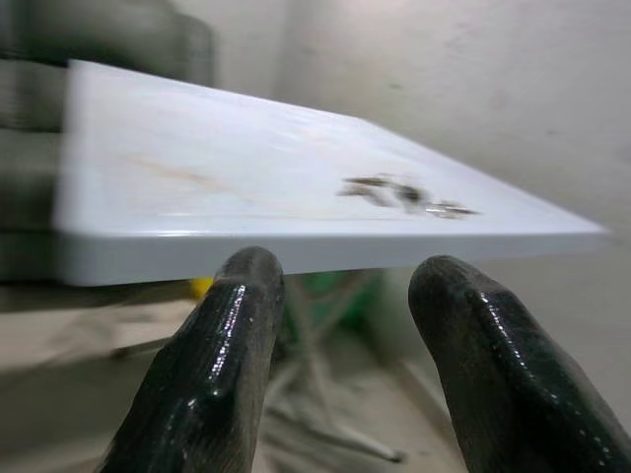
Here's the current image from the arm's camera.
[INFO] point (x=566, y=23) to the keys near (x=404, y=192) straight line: 70.4 cm
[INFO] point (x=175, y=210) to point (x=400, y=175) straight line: 38.3 cm
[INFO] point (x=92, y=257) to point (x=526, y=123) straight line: 97.9 cm
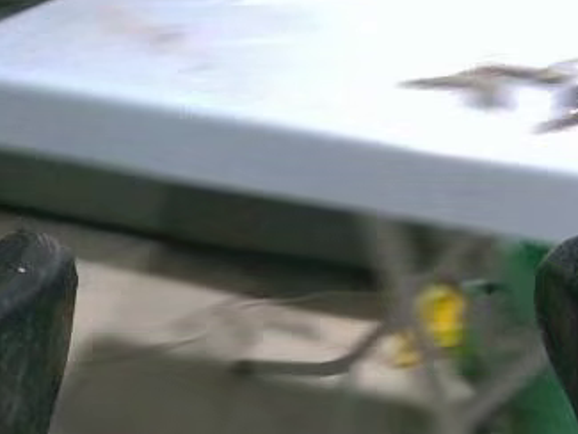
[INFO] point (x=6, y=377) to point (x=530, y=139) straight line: 33.6 cm
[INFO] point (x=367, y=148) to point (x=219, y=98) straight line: 8.1 cm
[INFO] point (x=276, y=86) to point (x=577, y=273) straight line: 31.6 cm
